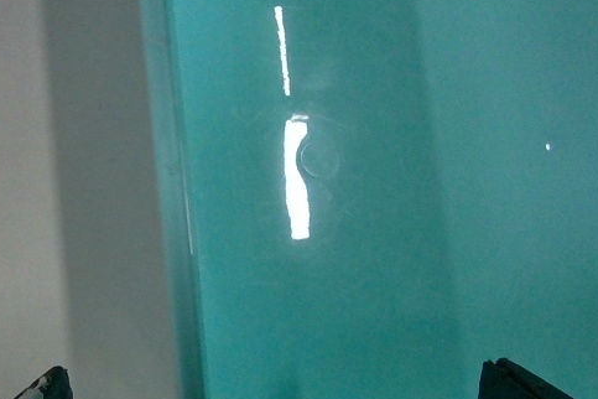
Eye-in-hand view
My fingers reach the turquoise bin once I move 5.0 cm right, 1.9 cm up and 10.8 cm forward.
